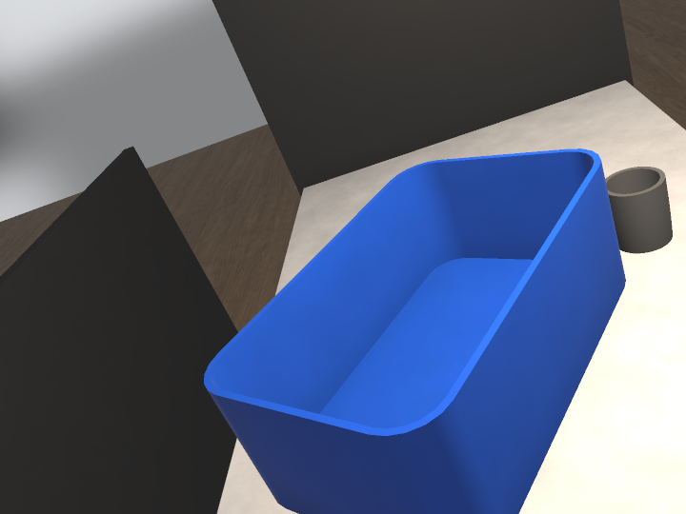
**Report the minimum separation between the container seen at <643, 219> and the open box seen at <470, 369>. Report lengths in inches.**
1.0

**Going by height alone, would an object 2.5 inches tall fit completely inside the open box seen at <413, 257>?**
yes

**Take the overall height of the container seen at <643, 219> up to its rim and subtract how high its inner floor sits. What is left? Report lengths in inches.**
2.7

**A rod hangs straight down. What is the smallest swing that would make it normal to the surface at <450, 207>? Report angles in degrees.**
90

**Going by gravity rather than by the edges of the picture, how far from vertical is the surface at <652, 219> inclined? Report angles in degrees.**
1

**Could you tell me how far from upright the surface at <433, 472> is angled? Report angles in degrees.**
0

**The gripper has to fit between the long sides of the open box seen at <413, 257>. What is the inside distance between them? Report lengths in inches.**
8.7

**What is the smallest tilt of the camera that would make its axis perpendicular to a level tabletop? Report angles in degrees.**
63

